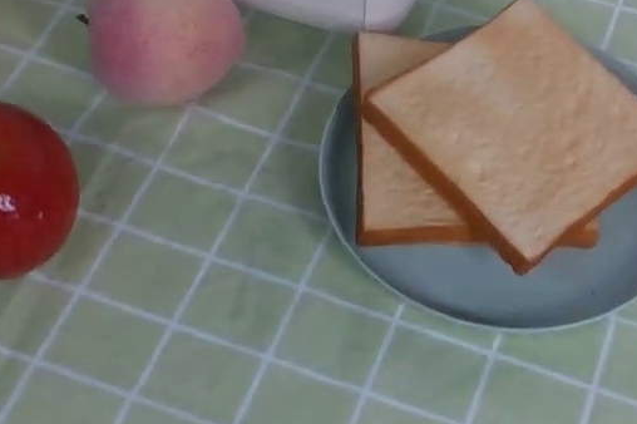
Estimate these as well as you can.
Input: For a narrow frame that holds only half the photo, right or left, which half should go in so the part of the plate near x=458, y=280 is included?
Output: right
Input: If this photo were rotated 180 degrees, would the plate near x=458, y=280 end up left of centre?
Output: yes
